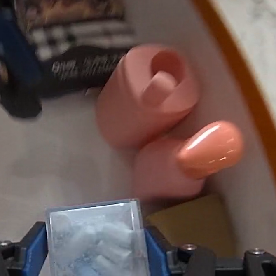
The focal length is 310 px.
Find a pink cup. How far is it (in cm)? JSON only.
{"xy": [143, 95], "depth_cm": 18.4}
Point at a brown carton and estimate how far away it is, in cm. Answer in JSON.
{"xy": [197, 223], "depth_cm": 19.3}
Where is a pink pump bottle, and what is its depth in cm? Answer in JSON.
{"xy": [205, 149], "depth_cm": 15.4}
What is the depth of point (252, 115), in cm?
16.6
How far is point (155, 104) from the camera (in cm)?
18.4
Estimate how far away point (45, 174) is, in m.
0.23
